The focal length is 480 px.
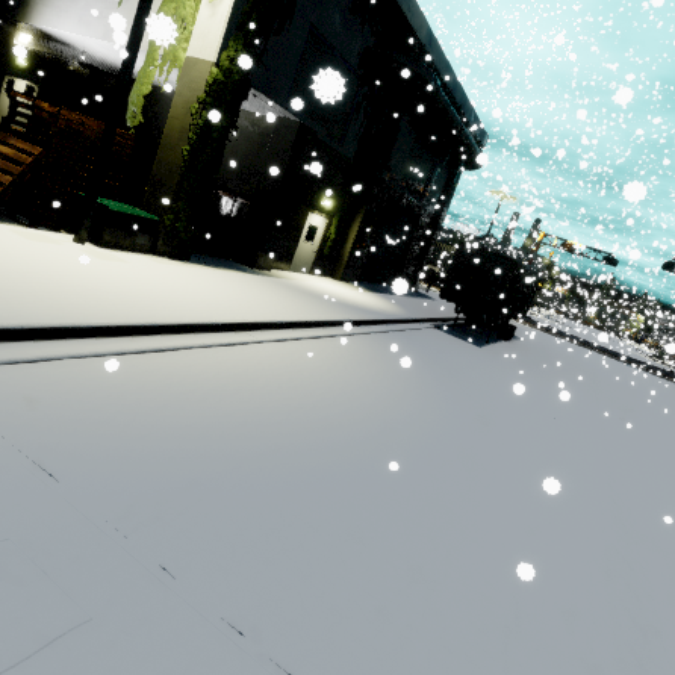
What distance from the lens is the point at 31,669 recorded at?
8.53 ft

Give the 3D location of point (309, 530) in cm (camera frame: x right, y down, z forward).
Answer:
(-22, 164, 432)

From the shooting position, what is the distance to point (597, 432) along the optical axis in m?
11.5

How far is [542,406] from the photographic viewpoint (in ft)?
40.2

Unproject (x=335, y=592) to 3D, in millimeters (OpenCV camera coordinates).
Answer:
(3, 1860, 3721)

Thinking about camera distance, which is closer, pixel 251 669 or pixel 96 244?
pixel 251 669

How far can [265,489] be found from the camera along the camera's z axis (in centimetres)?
470

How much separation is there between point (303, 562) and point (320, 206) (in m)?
16.1

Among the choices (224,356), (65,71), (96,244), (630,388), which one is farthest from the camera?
(630,388)

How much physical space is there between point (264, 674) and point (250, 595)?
1.87 ft

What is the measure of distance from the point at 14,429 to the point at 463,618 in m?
4.01

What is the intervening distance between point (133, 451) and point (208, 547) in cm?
131

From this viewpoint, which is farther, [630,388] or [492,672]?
[630,388]

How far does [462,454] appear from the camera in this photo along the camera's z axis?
282 inches

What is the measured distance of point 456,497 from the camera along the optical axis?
5821 millimetres

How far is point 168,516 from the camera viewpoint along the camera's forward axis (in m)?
3.93

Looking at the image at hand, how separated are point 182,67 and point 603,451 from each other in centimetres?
1320

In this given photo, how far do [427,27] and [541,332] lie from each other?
28.0 meters

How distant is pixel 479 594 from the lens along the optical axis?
13.9ft

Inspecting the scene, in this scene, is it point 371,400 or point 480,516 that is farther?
point 371,400

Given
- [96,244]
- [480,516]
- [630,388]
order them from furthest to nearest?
[630,388], [96,244], [480,516]

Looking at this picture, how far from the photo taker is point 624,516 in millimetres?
6974

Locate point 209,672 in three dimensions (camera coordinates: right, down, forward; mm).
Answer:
(-683, 1822, 2855)
